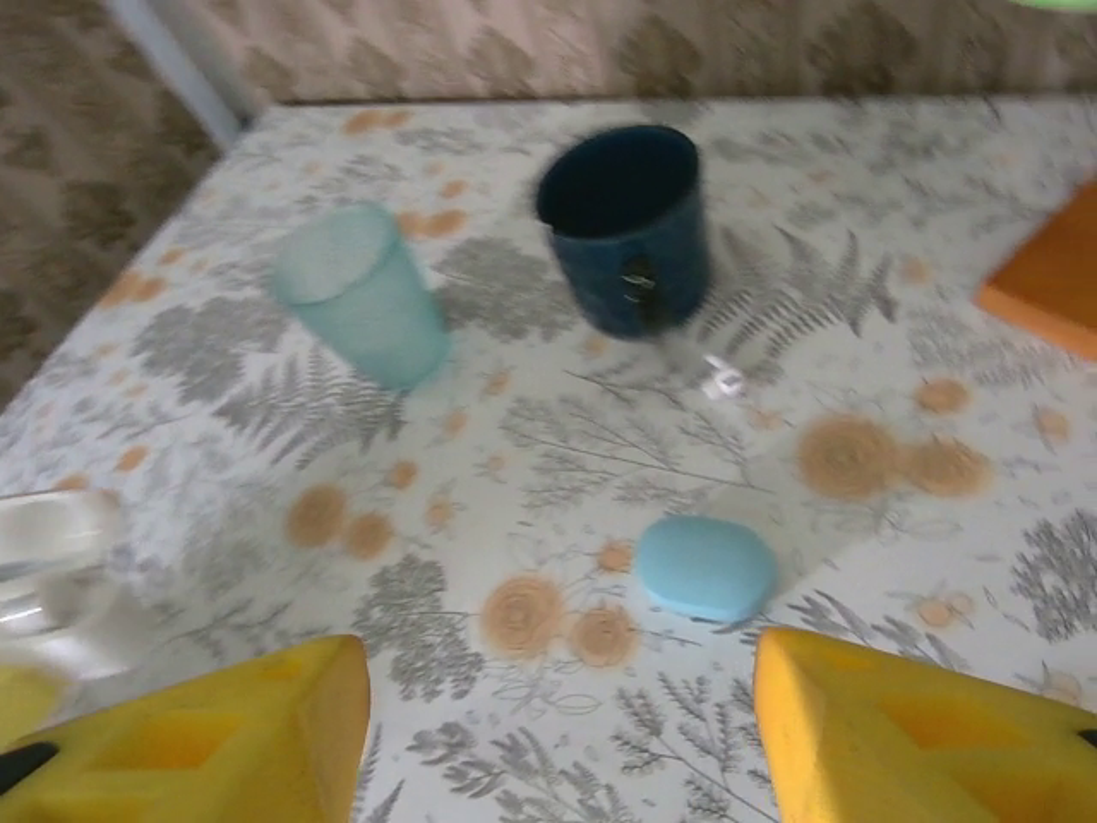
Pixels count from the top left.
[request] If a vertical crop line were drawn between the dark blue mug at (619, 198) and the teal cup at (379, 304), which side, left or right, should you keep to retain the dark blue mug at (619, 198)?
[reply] right
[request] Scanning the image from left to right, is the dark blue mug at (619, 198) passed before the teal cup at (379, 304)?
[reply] no
